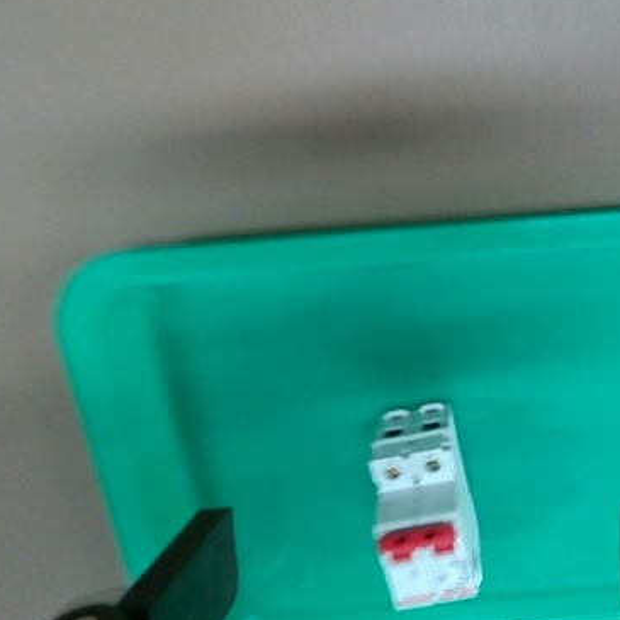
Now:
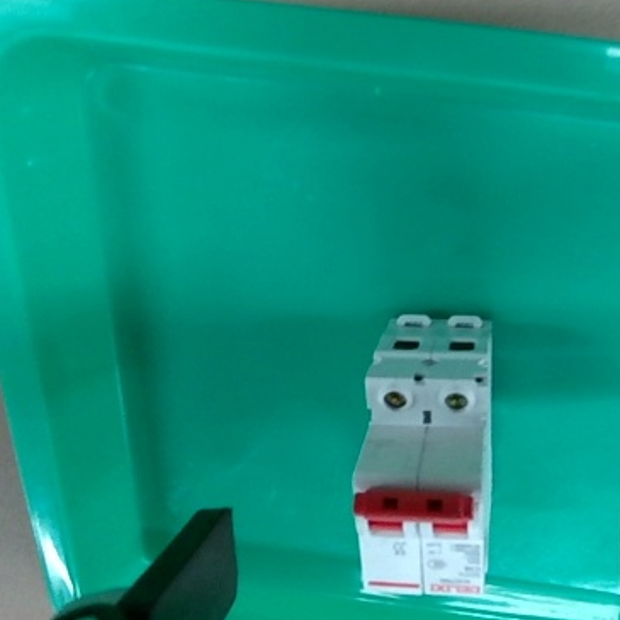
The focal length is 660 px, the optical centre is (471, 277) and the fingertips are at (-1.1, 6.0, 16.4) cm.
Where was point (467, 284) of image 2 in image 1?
[430, 382]
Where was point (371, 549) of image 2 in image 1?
[393, 578]
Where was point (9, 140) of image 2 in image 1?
[107, 352]
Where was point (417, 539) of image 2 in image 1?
[422, 563]
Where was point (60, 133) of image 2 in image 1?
[135, 338]
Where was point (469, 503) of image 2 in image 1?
[451, 529]
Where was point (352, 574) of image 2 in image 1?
[388, 614]
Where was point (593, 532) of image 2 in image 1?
[562, 541]
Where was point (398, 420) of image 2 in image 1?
[396, 486]
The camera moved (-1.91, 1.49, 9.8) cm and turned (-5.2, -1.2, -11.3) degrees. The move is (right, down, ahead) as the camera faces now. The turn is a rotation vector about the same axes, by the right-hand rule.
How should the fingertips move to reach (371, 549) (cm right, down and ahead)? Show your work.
Match in image 1: (393, 578)
Lens distortion: small
Corrected for the turn = (393, 578) rotated by (5.2, 1.2, 11.3) degrees = (360, 489)
Shift in y = 489 − 549 = -60 px
Pixels from centre = 489 − 277 = 212 px
Depth = (focal length × move down − pixels from centre × move ahead) ÷ shift = (660 × 1.49 − 212 × 9.8) ÷ (-60) = (983.4 − 2077.6) ÷ (-60) = -1094.2 ÷ (-60) = 18.2 cm
Right of the camera = (x − centre x) × depth ÷ focal length = (371 − 471) × 18.2 ÷ 660 = -2.8 cm
Down from the camera = (y − centre y) × depth ÷ focal length = (549 − 277) × 18.2 ÷ 660 = 7.5 cm
From the fingertips = (right, down, depth) − fingertips = (-2.8, 7.5, 18.2) − (-1.1, 6.0, 16.4) = (-1.7, 1.5, 1.8) cm
Would the fingertips close on that exact spot? no
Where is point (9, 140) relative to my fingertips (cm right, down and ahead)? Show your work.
Match in image 1: (107, 352)
Lens distortion: small
Corrected for the turn = (107, 352) rotated by (5.2, 1.2, 11.3) degrees = (124, 221)
Shift in x = 124 − 9 = 115 px
Pixels from centre = 124 − 471 = -347 px
Depth = (focal length × move right − pixels from centre × move ahead) ÷ shift = (660 × (-1.91) − (-347) × 9.8) ÷ 115 = (-1260.6 − (-3400.6)) ÷ 115 = 2140 ÷ 115 = 18.6 cm
Right of the camera ≈ -13.2 cm
Down from the camera ≈ -3.9 cm
From the fingertips = (right, down, depth) − fingertips = (-13.2, -3.9, 18.6) − (-1.1, 6.0, 16.4) = (-12.1, -9.9, 2.2) cm
Would the fingertips close on that exact spot? no
